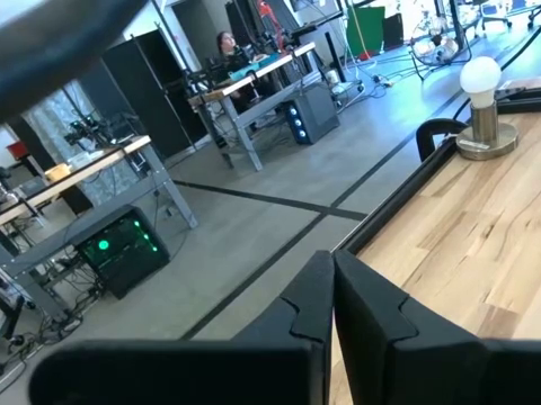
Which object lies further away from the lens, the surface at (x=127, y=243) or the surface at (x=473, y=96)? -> surface at (x=127, y=243)
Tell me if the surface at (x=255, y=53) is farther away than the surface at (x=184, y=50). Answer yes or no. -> no
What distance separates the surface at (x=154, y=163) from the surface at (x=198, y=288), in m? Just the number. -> 1.15
